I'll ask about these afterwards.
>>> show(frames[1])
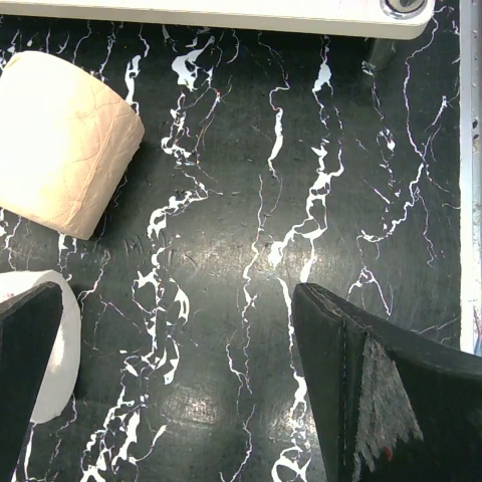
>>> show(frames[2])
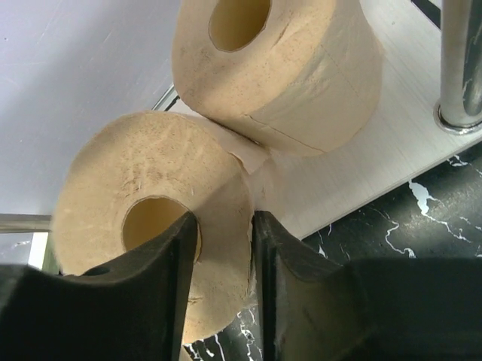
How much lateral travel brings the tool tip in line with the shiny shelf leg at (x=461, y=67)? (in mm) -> Right: 101 mm
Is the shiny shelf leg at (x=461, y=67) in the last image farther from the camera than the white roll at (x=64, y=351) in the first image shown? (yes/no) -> No
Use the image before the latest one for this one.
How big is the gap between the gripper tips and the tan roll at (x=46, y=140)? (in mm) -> Approx. 179 mm
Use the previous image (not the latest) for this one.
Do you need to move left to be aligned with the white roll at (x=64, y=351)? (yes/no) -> Yes
